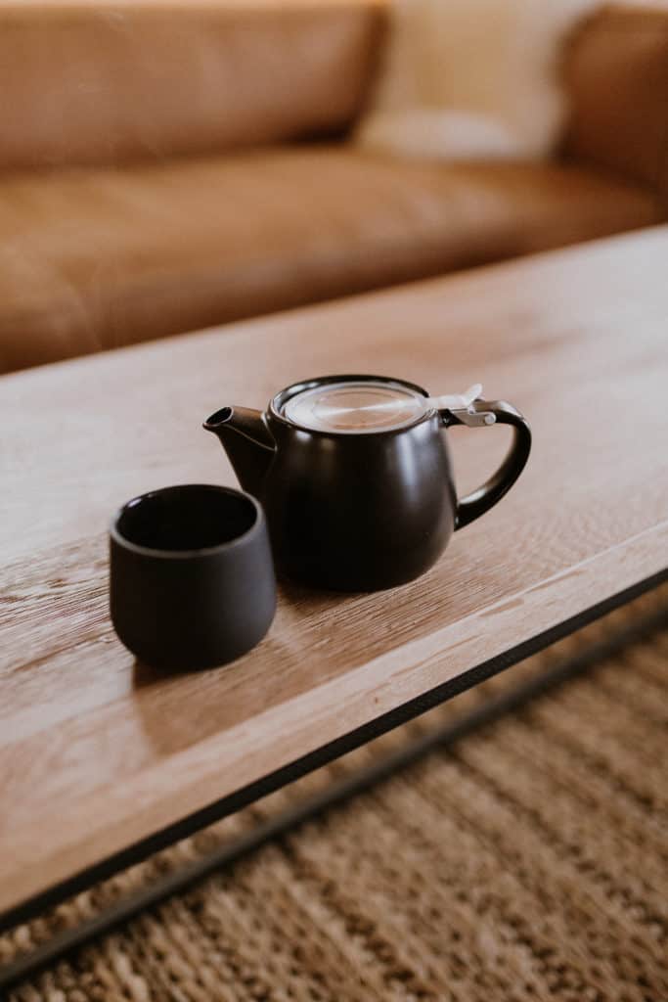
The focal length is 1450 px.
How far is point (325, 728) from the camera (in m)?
0.767
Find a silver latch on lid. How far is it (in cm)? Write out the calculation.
Pixel: (465, 407)
Opposite edges: (429, 397), (496, 418)
Span in pixels = √((496 − 429)² + (418 − 397)²) = 70 px
Physical span ≈ 3.9 cm
Distance from the camera = focal length × physical span / span in pixels = 1450 × 3.9 / 70 = 80.8 cm
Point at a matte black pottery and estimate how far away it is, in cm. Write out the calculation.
Pixel: (361, 478)
Opposite edges: (238, 475), (513, 481)
Span in pixels = √((513 − 238)² + (481 − 475)²) = 275 px
Physical span ≈ 15.4 cm
Distance from the camera = focal length × physical span / span in pixels = 1450 × 15.4 / 275 = 81.2 cm
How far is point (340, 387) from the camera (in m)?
0.850
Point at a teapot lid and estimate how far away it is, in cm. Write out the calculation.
Pixel: (365, 406)
Opposite edges: (283, 410), (476, 393)
Span in pixels = √((476 − 283)² + (410 − 393)²) = 194 px
Physical span ≈ 11.1 cm
Distance from the camera = focal length × physical span / span in pixels = 1450 × 11.1 / 194 = 83.0 cm
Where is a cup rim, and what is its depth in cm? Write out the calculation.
Pixel: (196, 550)
Opposite edges: (110, 532), (263, 516)
Span in pixels = √((263 − 110)² + (532 − 516)²) = 154 px
Physical span ≈ 7.9 cm
Distance from the camera = focal length × physical span / span in pixels = 1450 × 7.9 / 154 = 74.4 cm
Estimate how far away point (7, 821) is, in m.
0.690
